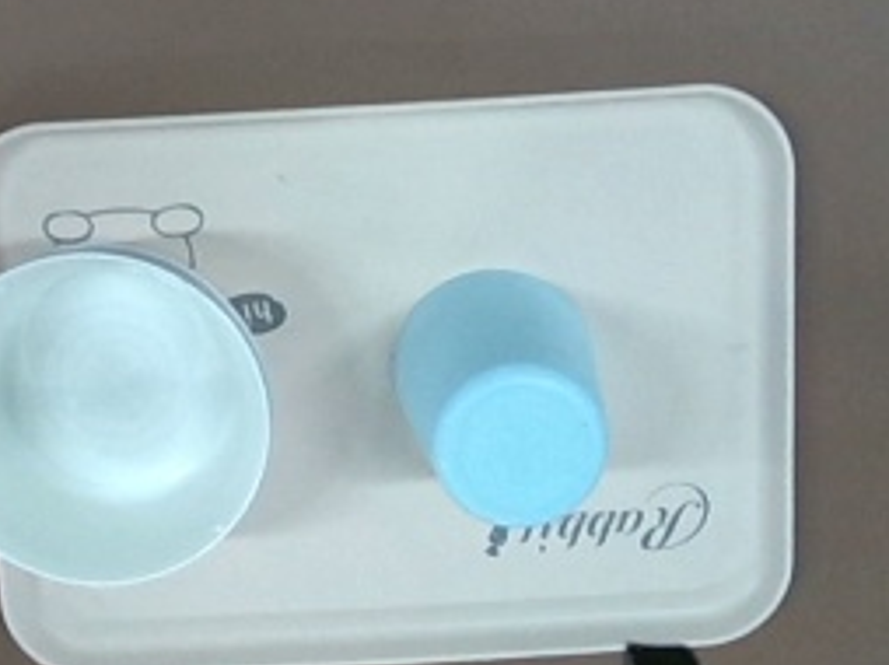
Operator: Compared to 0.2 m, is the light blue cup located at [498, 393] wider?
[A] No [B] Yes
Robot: [A]
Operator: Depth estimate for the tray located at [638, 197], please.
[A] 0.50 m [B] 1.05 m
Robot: [A]
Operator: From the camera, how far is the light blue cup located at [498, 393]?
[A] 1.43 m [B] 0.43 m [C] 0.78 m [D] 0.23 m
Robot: [B]
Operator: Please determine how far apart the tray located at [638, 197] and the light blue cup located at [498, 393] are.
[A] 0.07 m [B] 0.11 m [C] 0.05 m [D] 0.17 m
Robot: [B]
